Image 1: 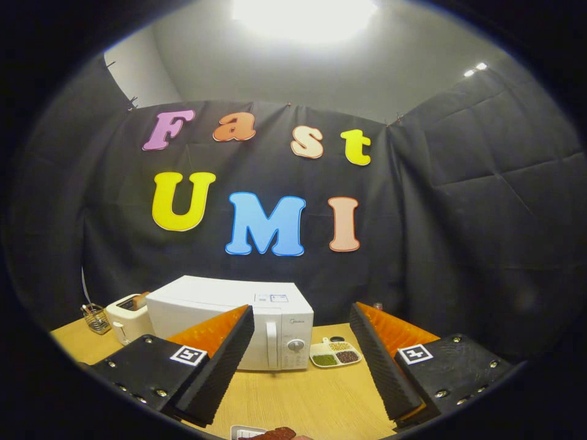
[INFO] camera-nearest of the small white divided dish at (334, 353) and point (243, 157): small white divided dish at (334, 353)
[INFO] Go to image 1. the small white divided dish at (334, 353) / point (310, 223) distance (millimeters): 610
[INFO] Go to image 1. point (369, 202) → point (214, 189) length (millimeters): 742
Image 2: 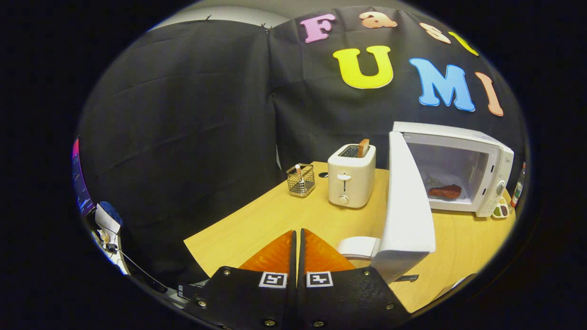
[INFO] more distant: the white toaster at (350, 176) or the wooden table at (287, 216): wooden table
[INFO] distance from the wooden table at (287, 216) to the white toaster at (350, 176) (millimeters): 225
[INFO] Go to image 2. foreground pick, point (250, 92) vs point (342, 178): point (342, 178)
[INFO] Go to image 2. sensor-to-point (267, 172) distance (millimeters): 925
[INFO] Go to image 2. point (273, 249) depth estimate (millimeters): 102
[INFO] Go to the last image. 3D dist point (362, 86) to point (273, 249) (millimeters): 813
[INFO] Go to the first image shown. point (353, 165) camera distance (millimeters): 980
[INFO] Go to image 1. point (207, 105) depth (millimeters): 903
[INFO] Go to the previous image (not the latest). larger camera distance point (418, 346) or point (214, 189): point (214, 189)
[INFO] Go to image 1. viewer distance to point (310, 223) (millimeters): 885
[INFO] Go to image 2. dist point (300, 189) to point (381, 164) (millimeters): 469
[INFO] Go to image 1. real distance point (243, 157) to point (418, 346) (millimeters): 964
